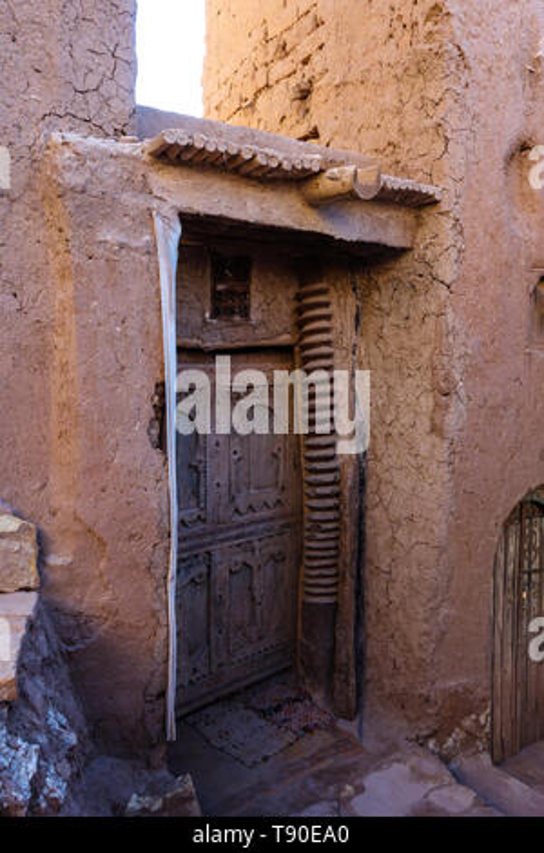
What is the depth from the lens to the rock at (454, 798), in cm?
337.0
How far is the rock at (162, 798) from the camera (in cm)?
242.6
